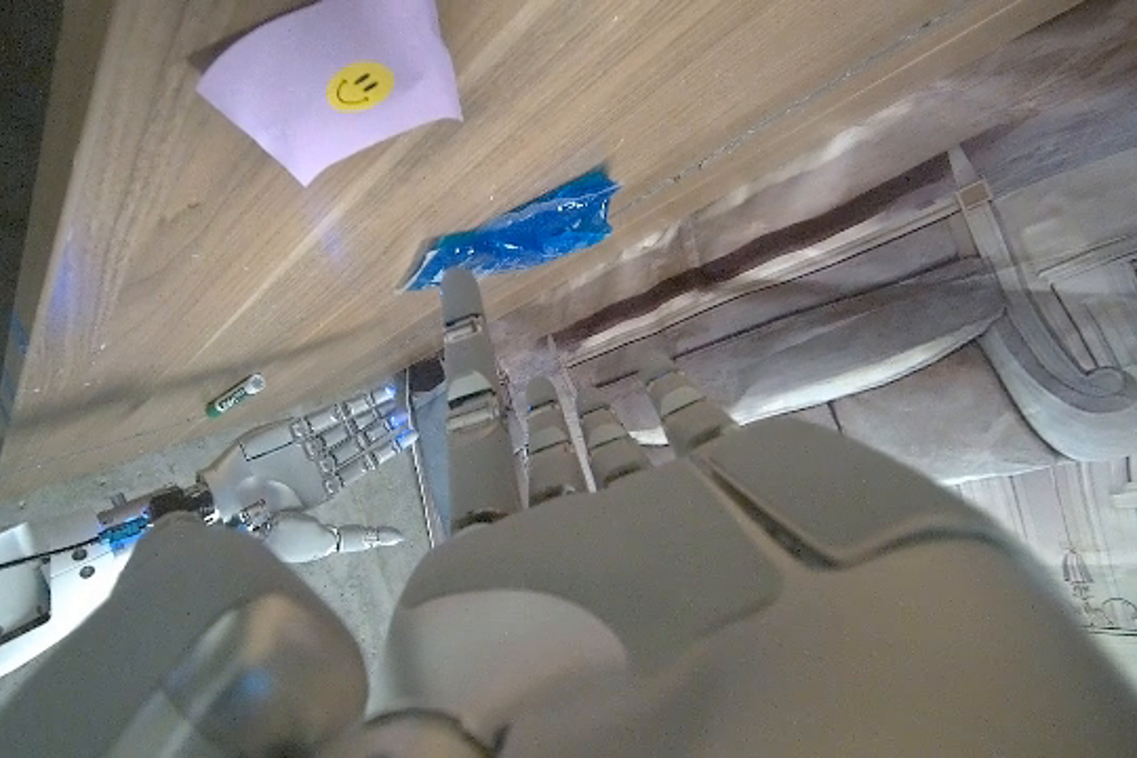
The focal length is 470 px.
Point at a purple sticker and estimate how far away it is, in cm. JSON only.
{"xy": [333, 85], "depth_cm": 16.5}
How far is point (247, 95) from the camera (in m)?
0.151
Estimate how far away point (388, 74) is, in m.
0.170
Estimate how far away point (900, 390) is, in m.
0.598
